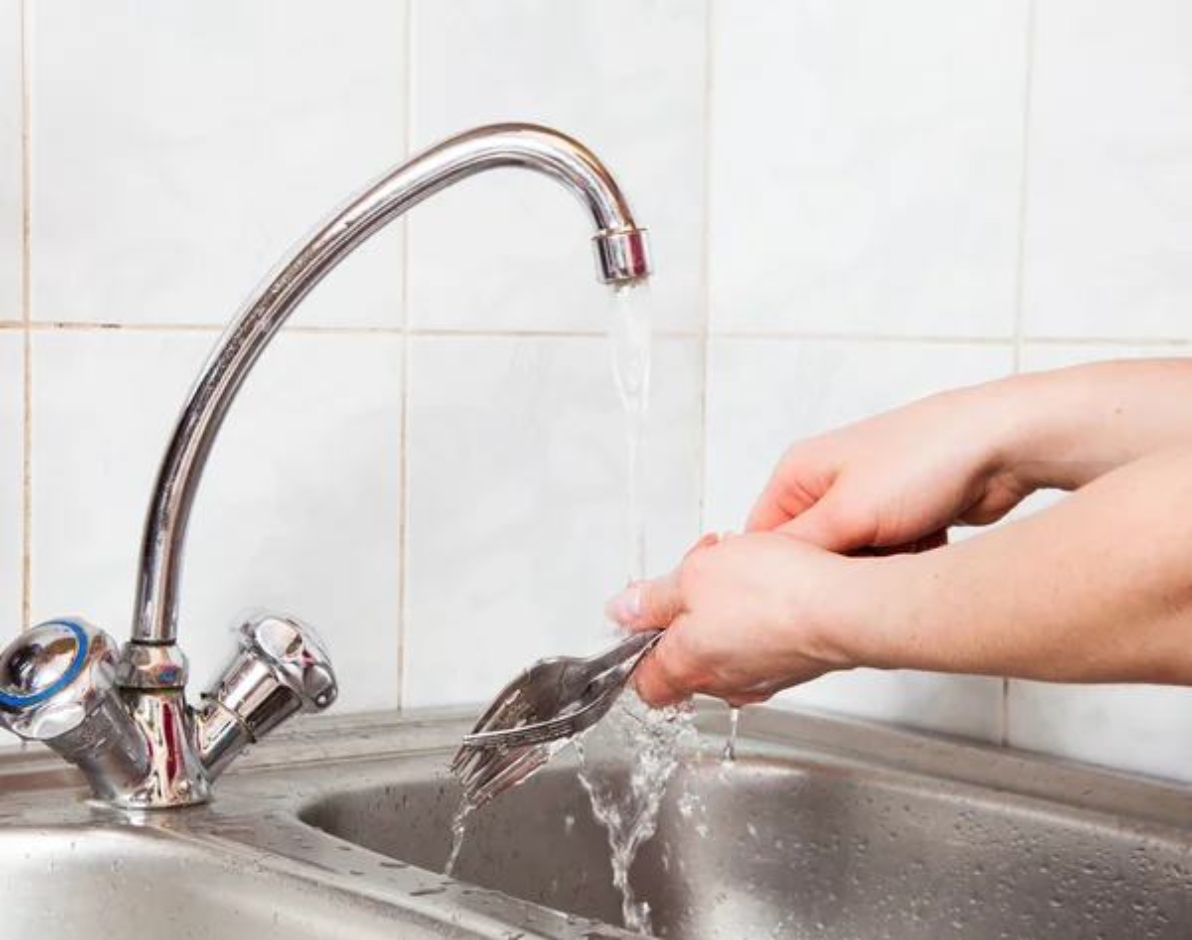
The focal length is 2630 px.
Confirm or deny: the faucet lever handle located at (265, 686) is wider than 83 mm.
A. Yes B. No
B
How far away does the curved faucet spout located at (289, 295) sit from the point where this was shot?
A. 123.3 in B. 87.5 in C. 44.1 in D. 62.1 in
C
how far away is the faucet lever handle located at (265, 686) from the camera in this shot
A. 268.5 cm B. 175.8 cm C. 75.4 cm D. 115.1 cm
D
